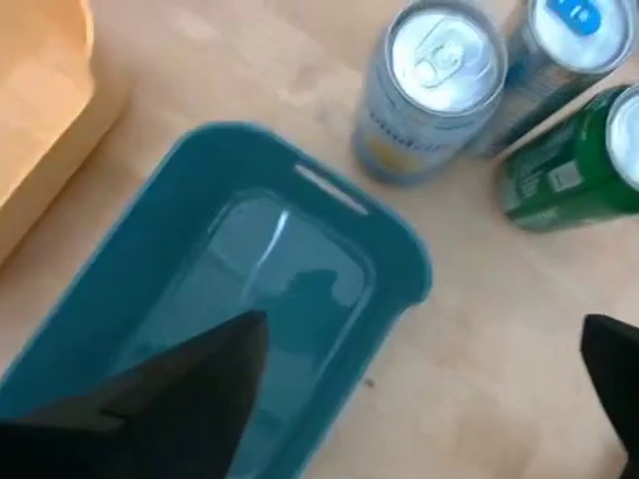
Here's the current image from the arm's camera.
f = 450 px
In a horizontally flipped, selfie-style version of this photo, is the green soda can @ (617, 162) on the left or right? left
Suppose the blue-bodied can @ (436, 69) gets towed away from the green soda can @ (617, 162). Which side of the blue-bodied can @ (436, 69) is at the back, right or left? right
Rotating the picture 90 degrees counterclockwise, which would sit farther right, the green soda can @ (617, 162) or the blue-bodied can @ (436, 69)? the green soda can
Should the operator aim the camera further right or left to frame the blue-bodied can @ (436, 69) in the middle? right
